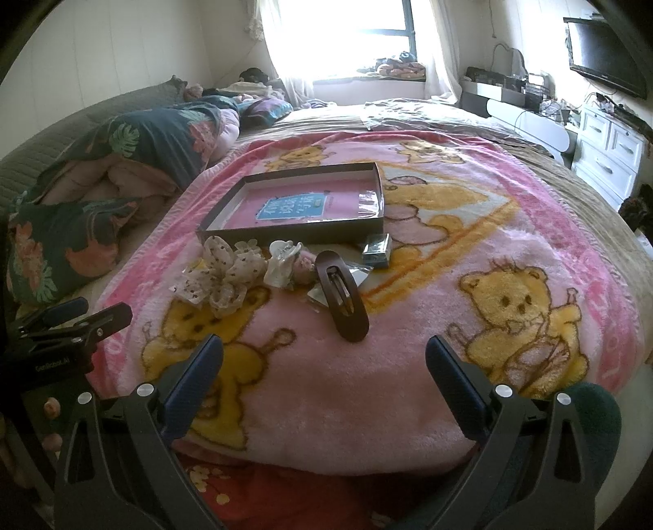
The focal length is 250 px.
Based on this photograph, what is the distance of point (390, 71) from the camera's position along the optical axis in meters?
2.108

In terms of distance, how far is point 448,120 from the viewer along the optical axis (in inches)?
37.78

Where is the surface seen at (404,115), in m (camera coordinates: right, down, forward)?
(0.407, -0.770, 1.052)

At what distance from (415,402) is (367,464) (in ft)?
0.237

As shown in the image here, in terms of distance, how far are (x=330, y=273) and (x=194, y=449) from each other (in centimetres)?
26.2

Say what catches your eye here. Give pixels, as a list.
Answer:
- window [367,36]

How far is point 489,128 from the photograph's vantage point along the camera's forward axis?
81.3 centimetres

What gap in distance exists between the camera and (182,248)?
1.362 ft

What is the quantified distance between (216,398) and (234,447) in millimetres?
56

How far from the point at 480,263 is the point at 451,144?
585 mm

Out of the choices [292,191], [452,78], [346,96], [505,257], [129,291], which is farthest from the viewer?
[346,96]

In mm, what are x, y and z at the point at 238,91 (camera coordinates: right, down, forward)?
(-817, -1689, 1847)

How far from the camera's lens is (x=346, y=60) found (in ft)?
7.278

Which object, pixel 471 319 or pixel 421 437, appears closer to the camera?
pixel 421 437

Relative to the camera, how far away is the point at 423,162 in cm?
55.1

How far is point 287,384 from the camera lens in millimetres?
211

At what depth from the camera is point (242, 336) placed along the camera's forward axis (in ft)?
0.811

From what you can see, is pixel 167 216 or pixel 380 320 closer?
pixel 380 320
